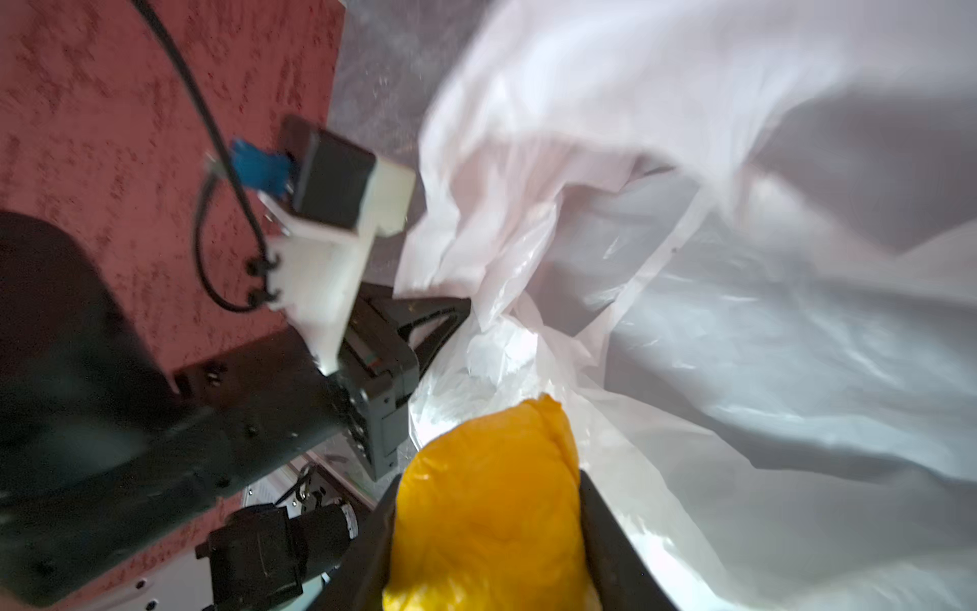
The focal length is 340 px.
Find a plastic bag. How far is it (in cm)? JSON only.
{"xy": [486, 548], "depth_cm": 6.9}
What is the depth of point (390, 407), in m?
0.157
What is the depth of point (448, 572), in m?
0.068
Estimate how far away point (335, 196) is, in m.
0.131
